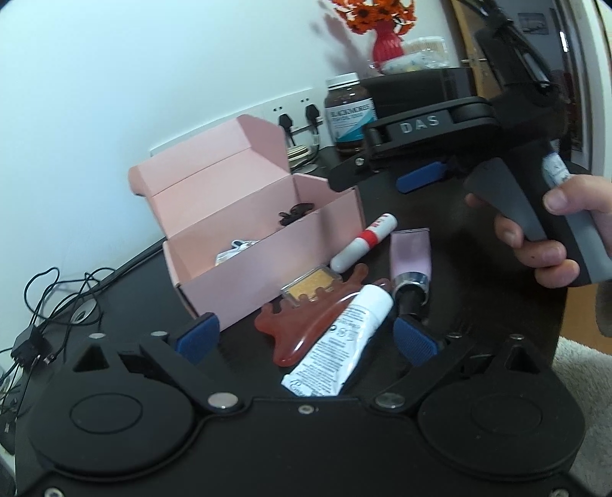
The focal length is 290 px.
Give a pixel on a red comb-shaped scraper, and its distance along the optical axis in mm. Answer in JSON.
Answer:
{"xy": [290, 328], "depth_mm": 190}

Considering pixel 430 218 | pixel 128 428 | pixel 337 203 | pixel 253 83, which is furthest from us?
pixel 253 83

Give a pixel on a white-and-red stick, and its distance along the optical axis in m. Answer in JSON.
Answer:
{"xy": [363, 242], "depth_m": 0.247}

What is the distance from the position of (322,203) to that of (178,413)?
271 mm

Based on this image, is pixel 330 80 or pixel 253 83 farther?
pixel 253 83

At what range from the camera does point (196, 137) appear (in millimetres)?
371

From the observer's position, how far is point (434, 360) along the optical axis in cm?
7.4

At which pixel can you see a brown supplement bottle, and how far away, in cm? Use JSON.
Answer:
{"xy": [348, 111], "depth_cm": 48.8}

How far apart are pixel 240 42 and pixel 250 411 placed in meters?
0.667

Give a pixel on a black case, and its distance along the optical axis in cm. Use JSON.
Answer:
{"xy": [416, 91], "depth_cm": 46.3}

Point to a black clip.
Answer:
(294,213)

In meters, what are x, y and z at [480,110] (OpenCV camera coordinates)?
(0.099, -0.080, 0.127)

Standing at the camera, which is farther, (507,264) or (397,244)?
(397,244)

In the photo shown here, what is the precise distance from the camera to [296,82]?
0.602m

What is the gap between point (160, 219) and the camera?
30.3 centimetres

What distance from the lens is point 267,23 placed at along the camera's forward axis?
511 millimetres

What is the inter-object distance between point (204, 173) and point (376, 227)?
24.6cm

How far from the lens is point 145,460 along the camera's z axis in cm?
3.6

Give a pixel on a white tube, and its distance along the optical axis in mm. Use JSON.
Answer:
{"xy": [340, 344], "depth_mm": 165}

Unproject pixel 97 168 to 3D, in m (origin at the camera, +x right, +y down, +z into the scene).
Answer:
(-0.367, -0.143, 0.390)

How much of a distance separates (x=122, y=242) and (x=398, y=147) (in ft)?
1.617

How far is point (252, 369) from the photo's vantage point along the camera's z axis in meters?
0.183

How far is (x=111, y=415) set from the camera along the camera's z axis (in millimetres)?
44
